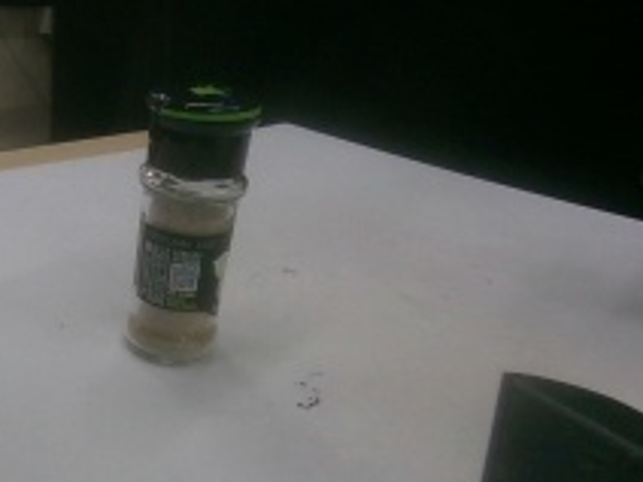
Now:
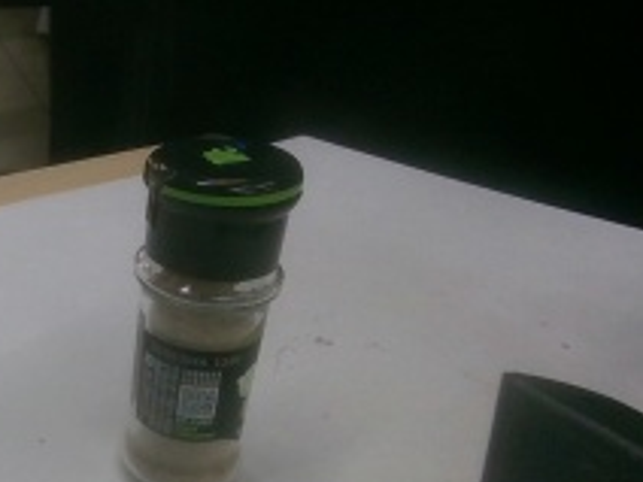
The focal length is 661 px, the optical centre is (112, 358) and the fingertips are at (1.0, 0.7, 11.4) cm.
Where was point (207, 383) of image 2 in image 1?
[191, 262]
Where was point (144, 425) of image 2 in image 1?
[143, 301]
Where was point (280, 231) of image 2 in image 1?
[245, 145]
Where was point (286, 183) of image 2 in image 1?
[248, 107]
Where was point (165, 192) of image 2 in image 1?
[162, 113]
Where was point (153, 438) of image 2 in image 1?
[149, 311]
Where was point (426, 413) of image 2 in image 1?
[367, 320]
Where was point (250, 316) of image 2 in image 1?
[224, 209]
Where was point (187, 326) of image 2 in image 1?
[177, 216]
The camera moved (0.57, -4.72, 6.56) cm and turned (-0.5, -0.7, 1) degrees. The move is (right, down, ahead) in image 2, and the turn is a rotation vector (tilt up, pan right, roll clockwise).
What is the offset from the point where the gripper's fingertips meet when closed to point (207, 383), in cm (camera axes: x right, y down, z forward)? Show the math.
Same point in image 1: (191, 262)
Lens distortion: small
Without the rotation = (191, 262) rotated by (0.5, 0.7, -1) degrees = (198, 255)
Shift in y = 255 - 383 = -128 px
Pixels from centre = 255 - 358 = -103 px
Depth = (focal length · move down - pixels from centre · move ahead) / shift = (661 · (-4.72) - (-103) · 6.56) / (-128) = (-3119.92 - (-675.68)) / (-128) = -2444.24 / (-128) = 19.1 cm
Right of the camera = (x - centre x) · depth / focal length = (207 - 112) · 19.1 / 661 = 2.7 cm
Down from the camera = (y - centre y) · depth / focal length = (383 - 358) · 19.1 / 661 = 0.7 cm
Offset = (right, down, depth) - fingertips = (2.7, 0.7, 19.1) - (1.0, 0.7, 11.4) = (1.7, 0.0, 7.7) cm
Between the fingers? no
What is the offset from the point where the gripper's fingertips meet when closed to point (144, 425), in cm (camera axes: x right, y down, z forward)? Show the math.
Same point in image 1: (143, 301)
Lens distortion: small
Without the rotation = (143, 301) rotated by (0.5, 0.7, -1) degrees = (150, 295)
Shift in y = 295 - 425 = -130 px
Pixels from centre = 295 - 358 = -63 px
Depth = (focal length · move down - pixels from centre · move ahead) / shift = (661 · (-4.72) - (-63) · 6.56) / (-130) = (-3119.92 - (-413.28)) / (-130) = -2706.64 / (-130) = 20.8 cm
Right of the camera = (x - centre x) · depth / focal length = (144 - 112) · 20.8 / 661 = 1.0 cm
Down from the camera = (y - centre y) · depth / focal length = (425 - 358) · 20.8 / 661 = 2.1 cm
Offset = (right, down, depth) - fingertips = (1.0, 2.1, 20.8) - (1.0, 0.7, 11.4) = (0.0, 1.4, 9.4) cm
Between the fingers? no
